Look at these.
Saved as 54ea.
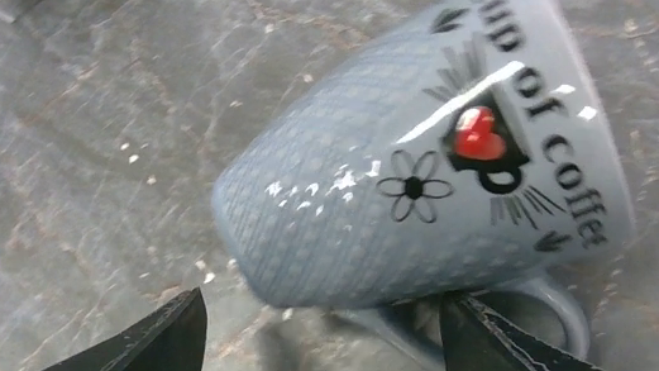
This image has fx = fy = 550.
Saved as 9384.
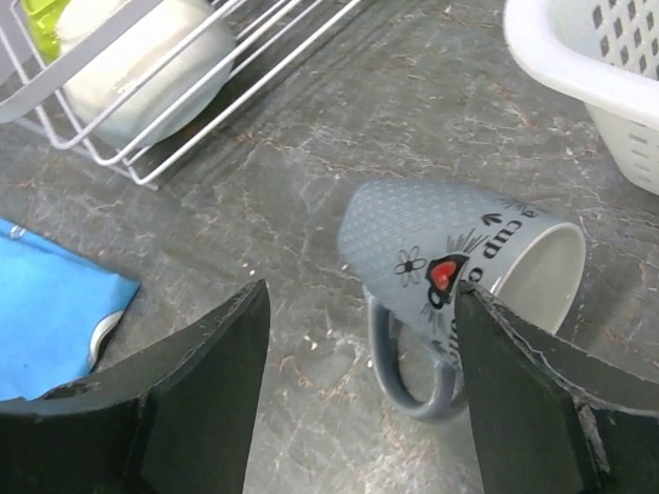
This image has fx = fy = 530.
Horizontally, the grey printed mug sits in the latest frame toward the right.
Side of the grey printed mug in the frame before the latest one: right.
